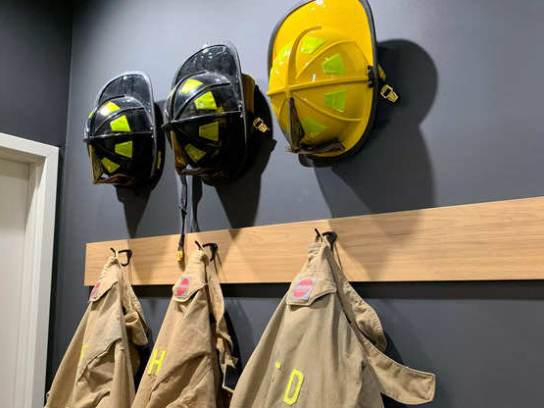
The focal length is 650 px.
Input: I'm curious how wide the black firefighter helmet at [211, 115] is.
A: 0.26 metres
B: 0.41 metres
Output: A
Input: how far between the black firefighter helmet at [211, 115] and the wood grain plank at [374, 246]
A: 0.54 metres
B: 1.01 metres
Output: A
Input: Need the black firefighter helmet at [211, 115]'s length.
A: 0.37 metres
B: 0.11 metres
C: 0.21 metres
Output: A
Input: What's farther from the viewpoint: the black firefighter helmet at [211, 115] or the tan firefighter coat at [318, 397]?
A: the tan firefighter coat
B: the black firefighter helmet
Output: B
